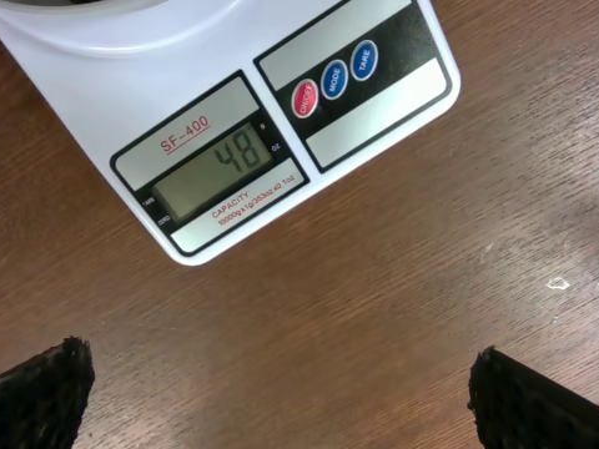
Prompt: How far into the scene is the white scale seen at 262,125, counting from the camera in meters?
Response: 0.172 m

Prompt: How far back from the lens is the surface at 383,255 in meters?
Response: 0.211 m

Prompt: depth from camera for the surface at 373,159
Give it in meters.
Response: 0.199 m

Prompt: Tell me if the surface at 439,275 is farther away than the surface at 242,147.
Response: yes

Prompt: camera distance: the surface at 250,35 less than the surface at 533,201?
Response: yes

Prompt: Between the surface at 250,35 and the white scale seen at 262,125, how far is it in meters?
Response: 0.035 m

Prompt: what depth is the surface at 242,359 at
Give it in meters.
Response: 0.220 m

